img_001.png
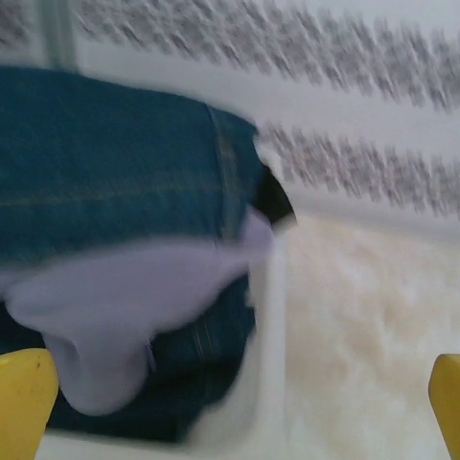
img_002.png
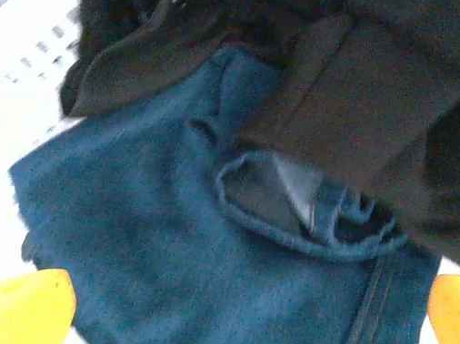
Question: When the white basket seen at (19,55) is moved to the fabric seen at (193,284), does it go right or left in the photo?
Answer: Right

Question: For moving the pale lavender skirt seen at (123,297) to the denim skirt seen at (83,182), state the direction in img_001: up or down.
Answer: Up

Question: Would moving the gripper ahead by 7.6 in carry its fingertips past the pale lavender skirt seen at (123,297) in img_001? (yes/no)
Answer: Yes

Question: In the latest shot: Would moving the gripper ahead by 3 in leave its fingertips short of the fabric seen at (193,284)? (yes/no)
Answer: No

